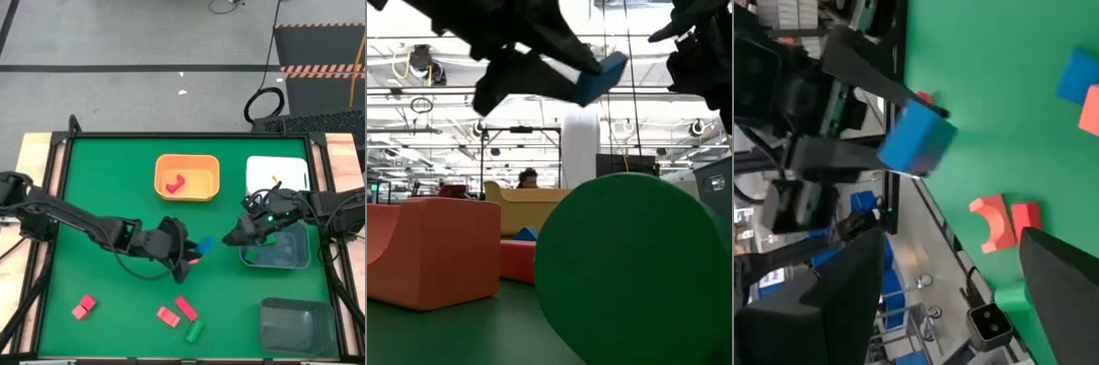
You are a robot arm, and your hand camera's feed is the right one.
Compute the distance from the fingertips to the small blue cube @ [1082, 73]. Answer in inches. Around 7.5 inches
